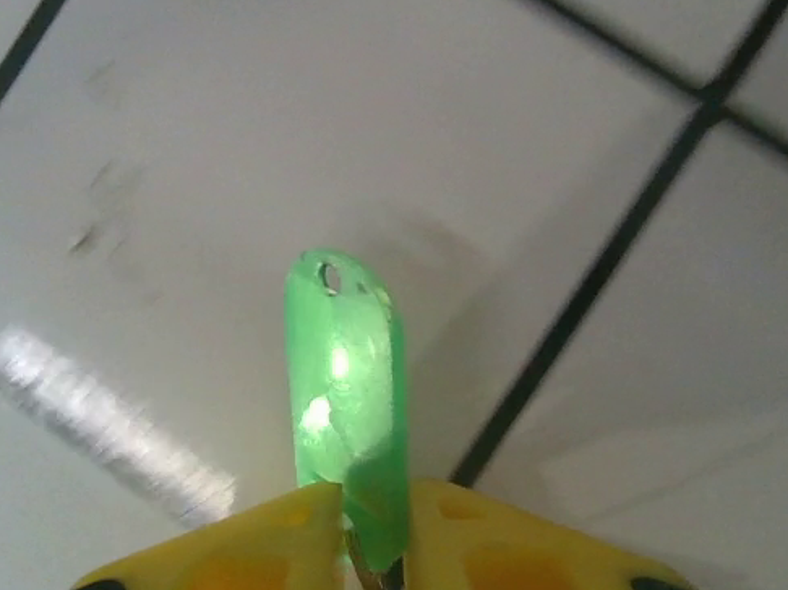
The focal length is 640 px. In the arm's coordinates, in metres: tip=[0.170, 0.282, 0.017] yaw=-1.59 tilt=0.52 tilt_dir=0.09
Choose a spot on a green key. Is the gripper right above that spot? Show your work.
Green key: pixel (346, 344)
Going straight down, the gripper lands at: (375, 513)
Offset right in the image ≈ -0.003 m
Offset up in the image ≈ 0.025 m
Image right, in the arm's axes = (cos(yaw), sin(yaw)) = (cos(-1.59), sin(-1.59)) = (-0.019, -1.000)
Image up, in the arm's axes = (-sin(yaw), cos(yaw)) = (1.000, -0.019)
Move = offset right × image right + offset up × image up = -0.003 × (-0.019, -1.000) + 0.025 × (1.000, -0.019) = (0.025, 0.003) m
New position = tip + move = (0.170, 0.282) + (0.025, 0.003) = (0.195, 0.285) m
Distance to move = √(0.025² + 0.003²) = 0.025 m
Lined up (within 0.02 m)? 0.025 ≥ 0.02, so no
